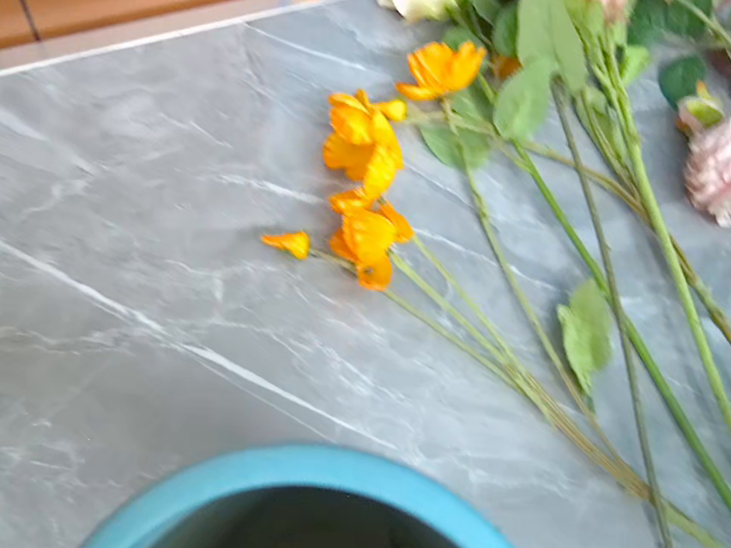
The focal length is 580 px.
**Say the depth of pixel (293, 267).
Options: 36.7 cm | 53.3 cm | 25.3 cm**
36.7 cm

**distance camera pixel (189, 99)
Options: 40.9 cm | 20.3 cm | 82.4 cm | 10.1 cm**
40.9 cm

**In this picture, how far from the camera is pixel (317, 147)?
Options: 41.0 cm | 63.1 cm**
41.0 cm

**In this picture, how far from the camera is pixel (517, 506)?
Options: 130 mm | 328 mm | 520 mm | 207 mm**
328 mm

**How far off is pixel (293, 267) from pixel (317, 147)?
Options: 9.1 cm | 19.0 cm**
9.1 cm

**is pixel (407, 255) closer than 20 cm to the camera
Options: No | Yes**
No

